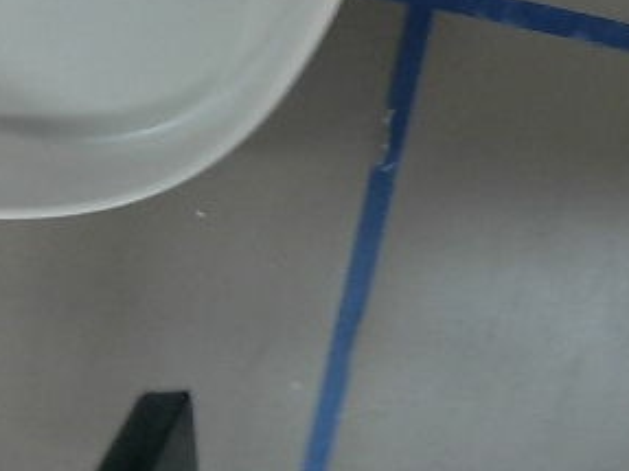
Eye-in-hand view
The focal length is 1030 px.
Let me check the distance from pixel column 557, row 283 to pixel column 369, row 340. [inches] Around 2.9 in.
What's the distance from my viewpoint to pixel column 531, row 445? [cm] 39.7 cm or so.
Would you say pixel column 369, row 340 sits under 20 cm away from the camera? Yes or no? no
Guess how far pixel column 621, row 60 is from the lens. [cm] 36.1 cm or so.
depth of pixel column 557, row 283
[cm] Roughly 38.1 cm from the viewpoint.
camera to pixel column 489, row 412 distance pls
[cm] The depth is 39.3 cm.
